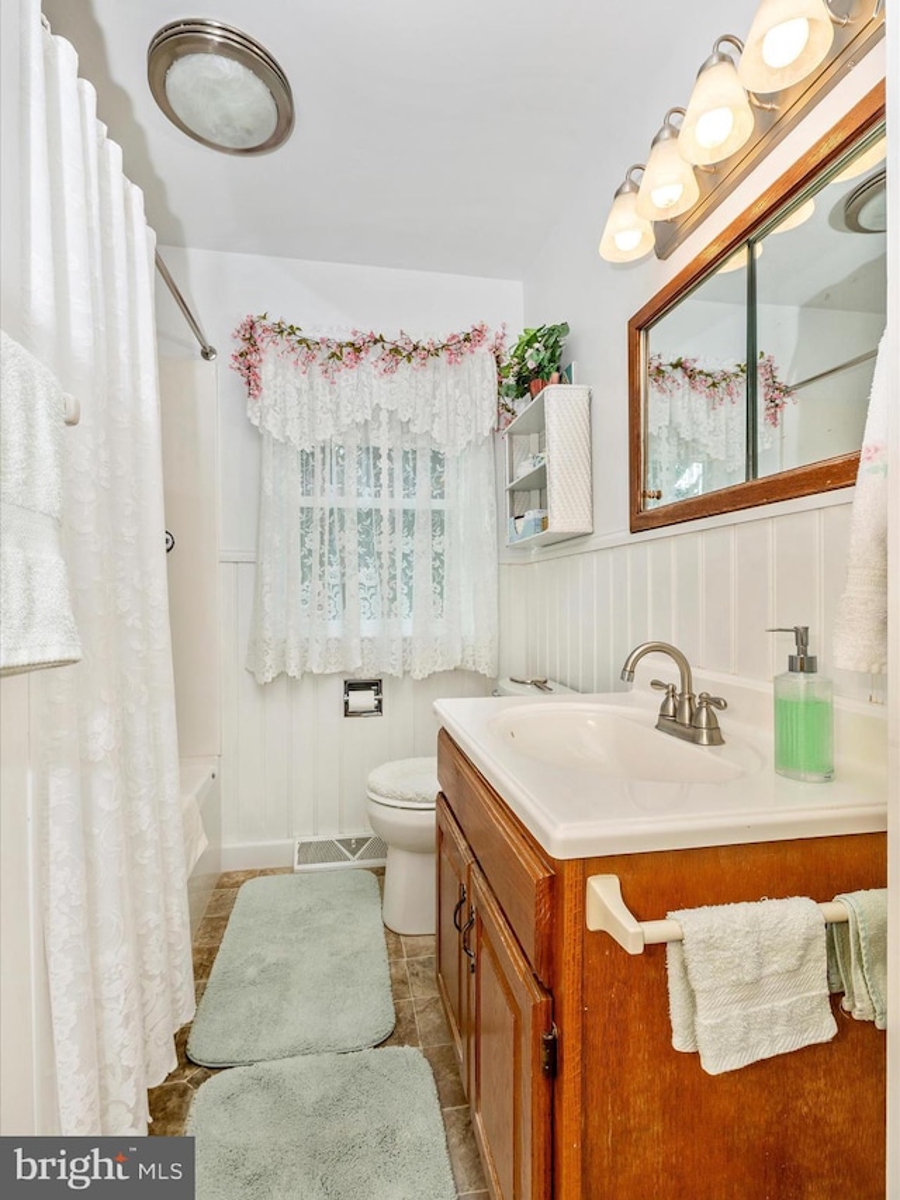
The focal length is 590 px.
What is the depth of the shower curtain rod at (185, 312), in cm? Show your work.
Endpoints: (156, 250), (212, 361)
Actual size ≈ 43.9 cm
Size in the image = √((212 − 156)² + (361 − 250)²) = 124 px
Depth = focal length × actual size ÷ size in the image = 590 × 43.9 ÷ 124 = 208.9 cm
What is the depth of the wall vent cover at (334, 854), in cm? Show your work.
Endpoints: (293, 853), (386, 850)
Actual size ≈ 37.1 cm
Size in the image = √((386 − 293)² + (853 − 850)²) = 93 px
Depth = focal length × actual size ÷ size in the image = 590 × 37.1 ÷ 93 = 235.4 cm
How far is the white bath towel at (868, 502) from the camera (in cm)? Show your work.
Endpoints: (883, 334), (876, 675)
Actual size ≈ 39.2 cm
Size in the image = √((883 − 876)² + (675 − 334)²) = 341 px
Depth = focal length × actual size ÷ size in the image = 590 × 39.2 ÷ 341 = 67.8 cm
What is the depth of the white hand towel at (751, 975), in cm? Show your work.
Endpoints: (741, 902), (741, 1069)
Actual size ≈ 18.1 cm
Size in the image = 1069 − 902 = 167 px
Depth = focal length × actual size ÷ size in the image = 590 × 18.1 ÷ 167 = 63.9 cm
